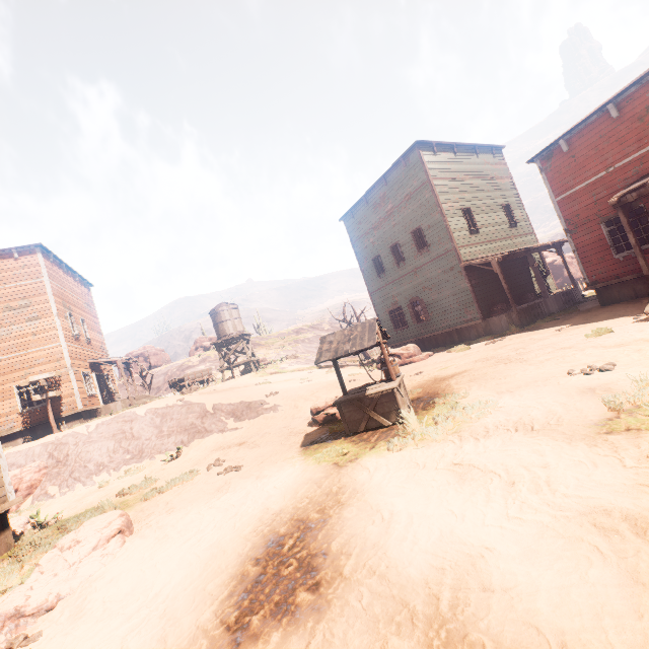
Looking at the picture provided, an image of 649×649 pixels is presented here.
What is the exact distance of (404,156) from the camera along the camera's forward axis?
60.6 feet

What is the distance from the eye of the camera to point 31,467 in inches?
487

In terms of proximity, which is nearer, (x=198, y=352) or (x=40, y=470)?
(x=40, y=470)

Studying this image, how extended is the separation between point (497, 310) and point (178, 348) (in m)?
71.3

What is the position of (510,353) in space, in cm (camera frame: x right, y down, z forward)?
(586, 91, 1021)

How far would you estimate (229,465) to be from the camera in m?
8.02

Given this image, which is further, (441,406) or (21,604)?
(441,406)

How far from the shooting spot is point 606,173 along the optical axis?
12242mm

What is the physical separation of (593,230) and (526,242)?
25.1 ft

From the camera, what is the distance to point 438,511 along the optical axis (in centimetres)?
342

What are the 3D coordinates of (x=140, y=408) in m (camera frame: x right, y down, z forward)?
(-8.69, 3.95, 15.32)

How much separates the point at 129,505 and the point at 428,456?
7.29 meters

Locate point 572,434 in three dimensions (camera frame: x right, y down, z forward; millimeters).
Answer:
(2997, 1330, 3922)

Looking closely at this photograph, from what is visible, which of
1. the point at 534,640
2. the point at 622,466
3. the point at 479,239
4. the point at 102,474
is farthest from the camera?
the point at 479,239

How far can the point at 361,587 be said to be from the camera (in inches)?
108

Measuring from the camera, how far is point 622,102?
11.3 meters

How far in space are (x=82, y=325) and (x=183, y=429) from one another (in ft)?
50.4

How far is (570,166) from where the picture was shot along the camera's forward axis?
13.2 m

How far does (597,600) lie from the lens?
6.47ft

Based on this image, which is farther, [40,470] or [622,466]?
[40,470]

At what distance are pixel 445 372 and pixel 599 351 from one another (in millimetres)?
4577

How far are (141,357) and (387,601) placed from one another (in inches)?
2338

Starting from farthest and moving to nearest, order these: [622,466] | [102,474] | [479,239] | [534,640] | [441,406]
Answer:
[479,239] → [102,474] → [441,406] → [622,466] → [534,640]
